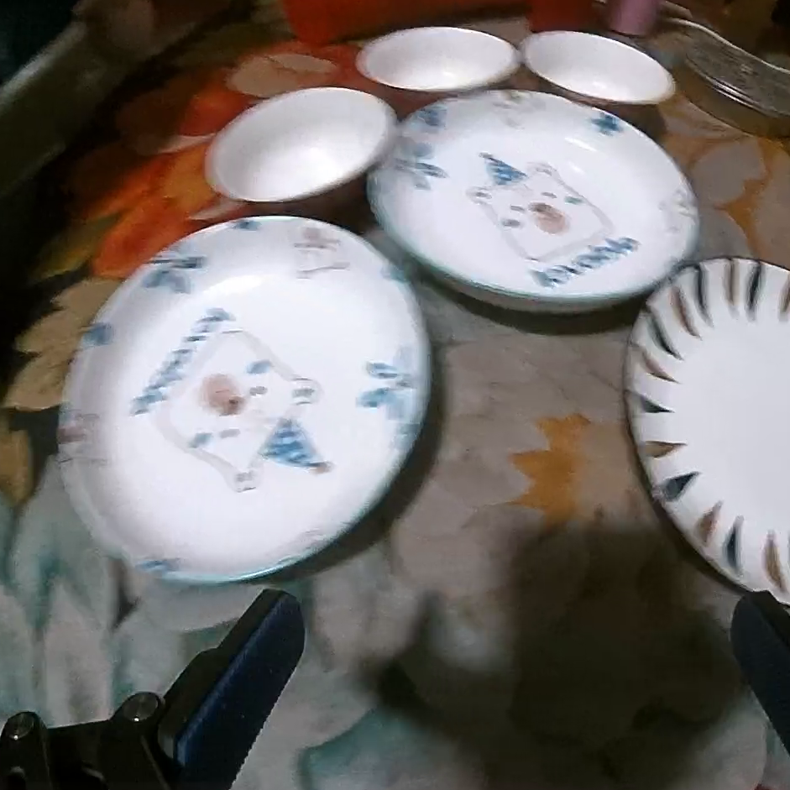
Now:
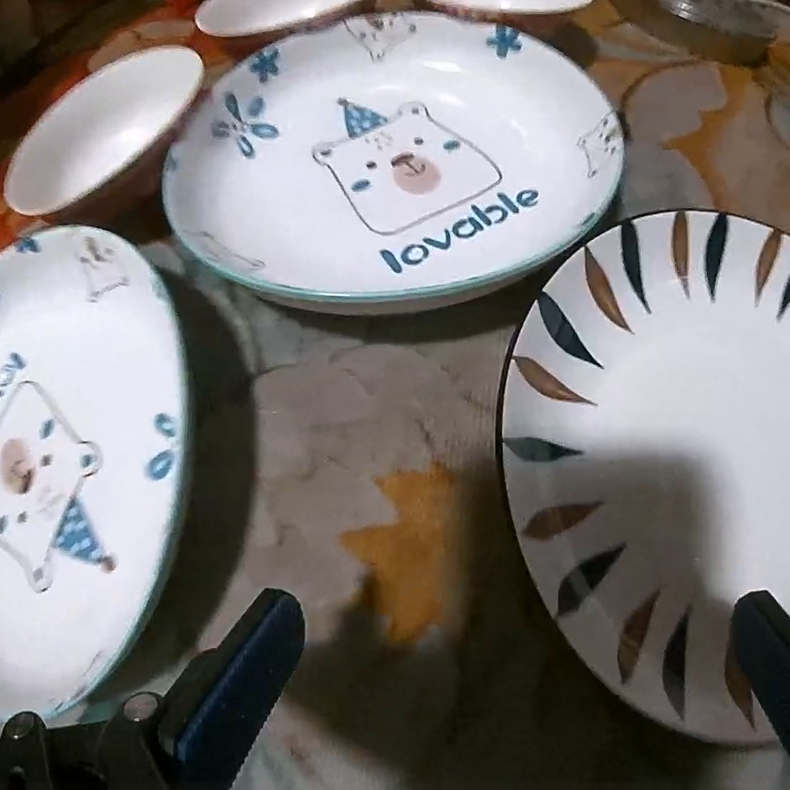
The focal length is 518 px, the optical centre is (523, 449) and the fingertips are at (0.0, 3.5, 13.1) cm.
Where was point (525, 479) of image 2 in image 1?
[641, 425]
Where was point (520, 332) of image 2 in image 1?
[632, 334]
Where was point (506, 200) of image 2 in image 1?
[613, 243]
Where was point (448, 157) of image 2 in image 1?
[571, 209]
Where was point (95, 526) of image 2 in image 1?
[310, 441]
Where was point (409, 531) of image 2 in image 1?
[557, 454]
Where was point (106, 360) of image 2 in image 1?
[321, 322]
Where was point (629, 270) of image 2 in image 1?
[698, 298]
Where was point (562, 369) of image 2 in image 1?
[658, 359]
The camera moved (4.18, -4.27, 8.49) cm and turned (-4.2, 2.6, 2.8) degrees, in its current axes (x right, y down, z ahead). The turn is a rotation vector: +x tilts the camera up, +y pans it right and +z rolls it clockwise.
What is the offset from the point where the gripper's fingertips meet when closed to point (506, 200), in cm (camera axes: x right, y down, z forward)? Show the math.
In image 1: (613, 243)
Lens distortion: too large to triangulate
Estimated depth ~ 19.7 cm
Right of the camera ~ -0.7 cm
Down from the camera ~ -10.3 cm
From the fingertips = (right, down, depth) - fingertips = (-0.7, -10.3, 19.7) - (0.0, 3.5, 13.1) = (-0.7, -13.8, 6.6) cm
Between the fingers? no
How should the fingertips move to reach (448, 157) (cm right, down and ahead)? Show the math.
In image 1: (571, 209)
Lens distortion: too large to triangulate
Estimated depth ~ 20.0 cm
Right of the camera ~ -3.3 cm
Down from the camera ~ -12.8 cm
From the fingertips = (right, down, depth) - fingertips = (-3.3, -12.8, 20.0) - (0.0, 3.5, 13.1) = (-3.3, -16.3, 6.9) cm
Between the fingers? no
